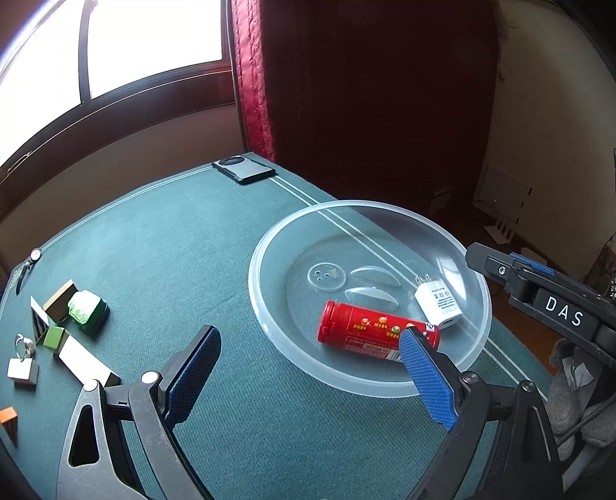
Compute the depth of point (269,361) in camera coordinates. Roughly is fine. Maybe 0.17 metres.
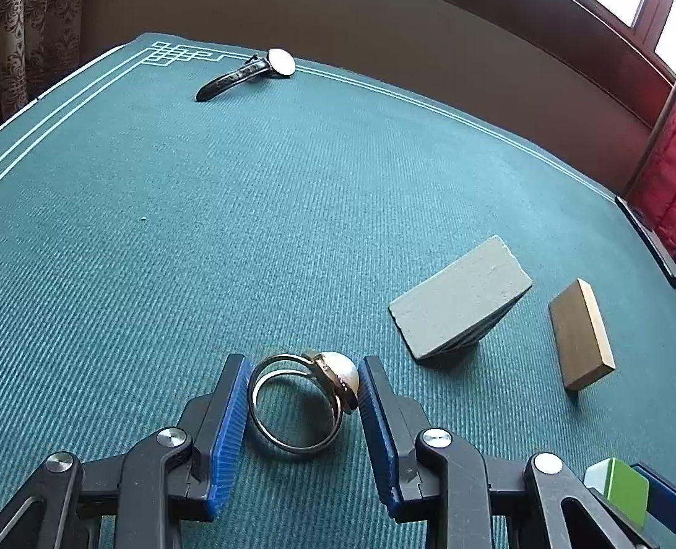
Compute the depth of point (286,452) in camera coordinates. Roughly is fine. Maybe 0.11 metres.
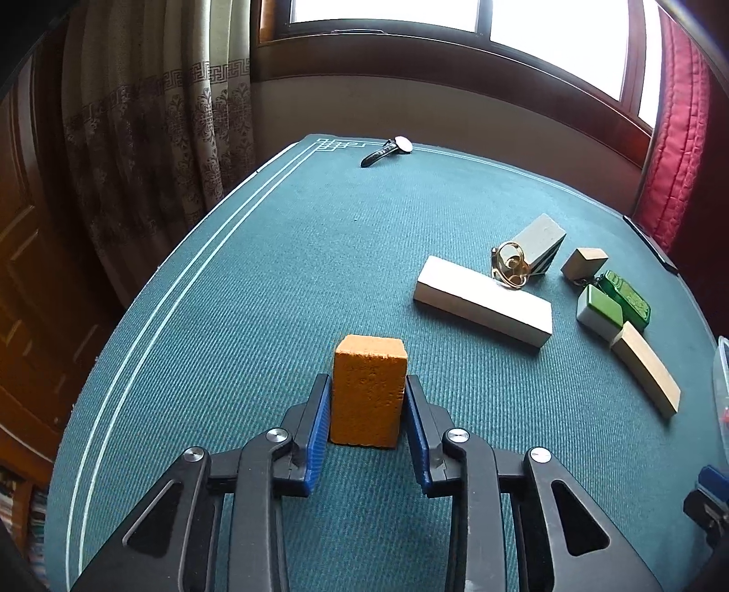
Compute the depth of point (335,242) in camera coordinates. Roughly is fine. Maybe 0.21 metres.
